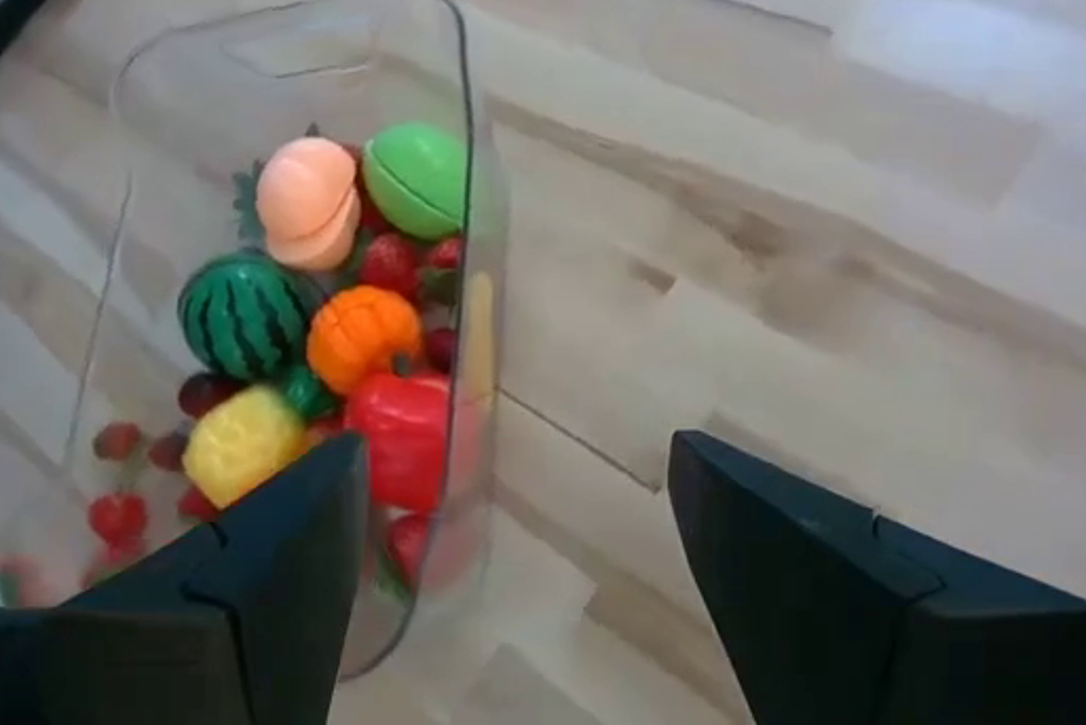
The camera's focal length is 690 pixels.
- If the robot picked up the lime-green fruit located at <413, 153>, which horizontal direction would it need to carry it to reach the watermelon located at <248, 303>?
- Left
- Considering only width, is the lime-green fruit located at <413, 153> too wide to pass between fingers opened to 7 centimetres? Answer yes or no.
- No
- Direction in the image for moving the red pepper located at <398, 404> to the lime-green fruit located at <413, 153>? Answer up or down.
- Up
